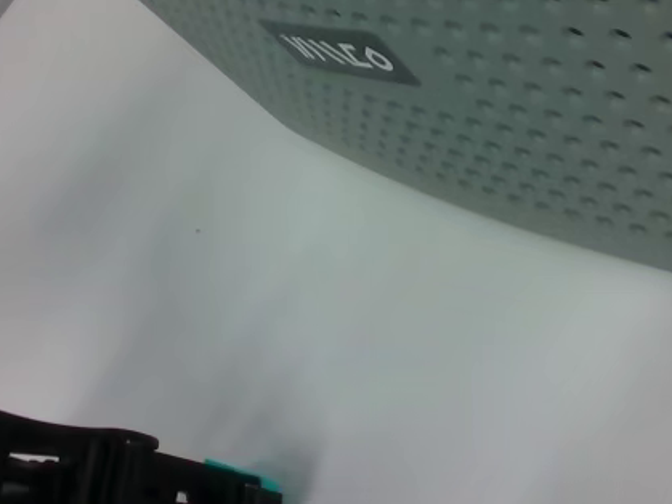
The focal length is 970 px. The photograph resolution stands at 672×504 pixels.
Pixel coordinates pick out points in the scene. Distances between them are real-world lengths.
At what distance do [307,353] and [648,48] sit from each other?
8.31 inches

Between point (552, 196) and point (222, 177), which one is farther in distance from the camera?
point (222, 177)

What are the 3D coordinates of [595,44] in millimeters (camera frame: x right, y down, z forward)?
(50, -40, 184)

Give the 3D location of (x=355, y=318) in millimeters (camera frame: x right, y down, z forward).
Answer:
(7, 24, 355)

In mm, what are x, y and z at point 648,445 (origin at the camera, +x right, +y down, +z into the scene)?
(85, 52, 266)

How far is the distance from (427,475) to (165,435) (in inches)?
5.01

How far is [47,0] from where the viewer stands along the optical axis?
0.686m

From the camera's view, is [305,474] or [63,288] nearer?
[305,474]

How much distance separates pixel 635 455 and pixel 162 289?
0.776 ft

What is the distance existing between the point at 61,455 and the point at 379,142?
13.9 cm

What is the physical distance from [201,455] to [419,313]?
0.103 meters

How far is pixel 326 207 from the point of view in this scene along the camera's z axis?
0.394 m

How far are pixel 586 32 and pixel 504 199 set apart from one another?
115mm

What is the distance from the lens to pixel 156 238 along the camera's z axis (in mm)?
460

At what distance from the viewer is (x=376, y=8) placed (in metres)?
0.222

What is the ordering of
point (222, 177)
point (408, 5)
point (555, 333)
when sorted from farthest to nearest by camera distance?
point (222, 177) → point (555, 333) → point (408, 5)

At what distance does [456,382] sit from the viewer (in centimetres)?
31.4

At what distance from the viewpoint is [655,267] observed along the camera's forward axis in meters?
0.280

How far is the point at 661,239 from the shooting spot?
0.255 metres

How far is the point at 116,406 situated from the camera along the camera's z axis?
417 mm

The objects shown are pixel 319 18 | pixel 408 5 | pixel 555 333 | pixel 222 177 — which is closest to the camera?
pixel 408 5

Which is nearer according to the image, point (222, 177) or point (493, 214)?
point (493, 214)

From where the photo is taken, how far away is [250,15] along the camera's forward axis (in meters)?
0.280
